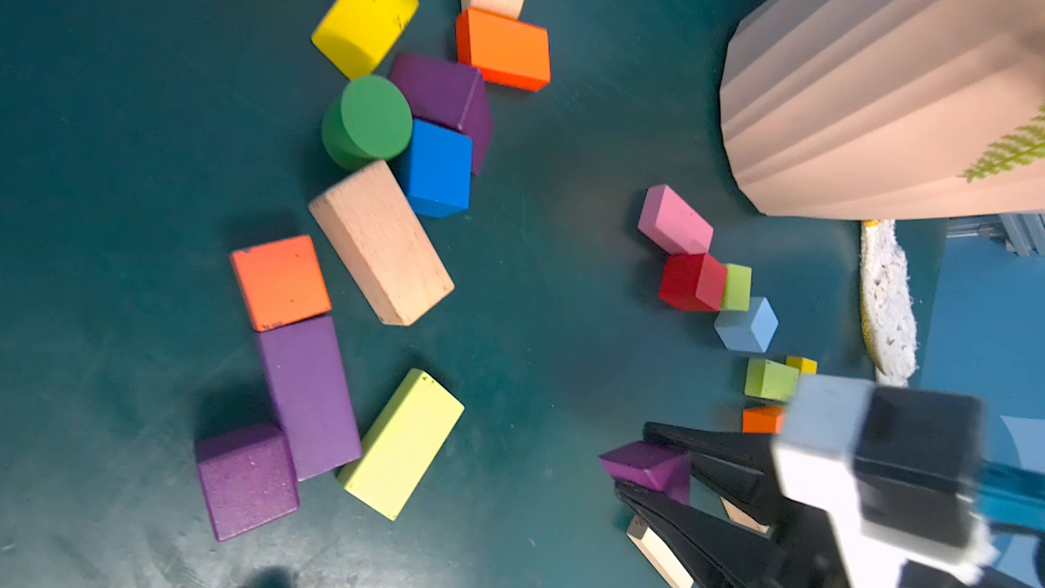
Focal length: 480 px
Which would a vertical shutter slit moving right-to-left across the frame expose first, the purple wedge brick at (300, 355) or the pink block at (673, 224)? the pink block
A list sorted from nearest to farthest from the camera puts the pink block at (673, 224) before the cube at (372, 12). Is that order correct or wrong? wrong
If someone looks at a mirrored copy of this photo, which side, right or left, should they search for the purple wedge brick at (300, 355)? right
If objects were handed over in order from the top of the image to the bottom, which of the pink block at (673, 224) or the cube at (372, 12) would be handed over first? the cube
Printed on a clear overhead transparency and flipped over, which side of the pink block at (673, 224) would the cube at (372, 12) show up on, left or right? right
